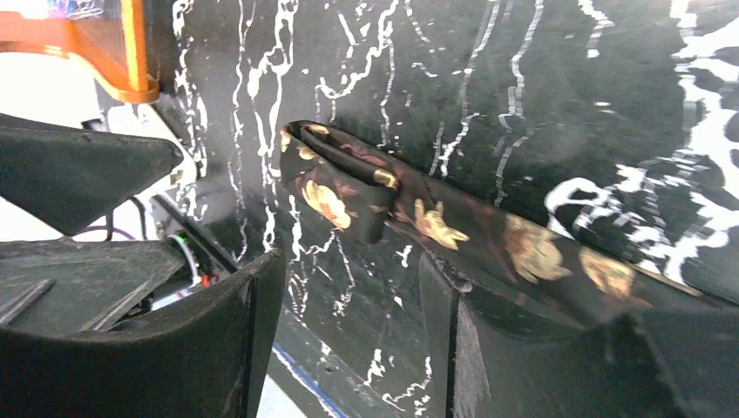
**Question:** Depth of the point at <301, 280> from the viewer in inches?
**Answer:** 12.1 inches.

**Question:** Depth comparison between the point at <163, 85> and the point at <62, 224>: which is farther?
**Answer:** The point at <163, 85>.

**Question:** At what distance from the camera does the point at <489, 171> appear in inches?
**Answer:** 6.7 inches.

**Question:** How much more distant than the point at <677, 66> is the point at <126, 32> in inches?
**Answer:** 7.8 inches.

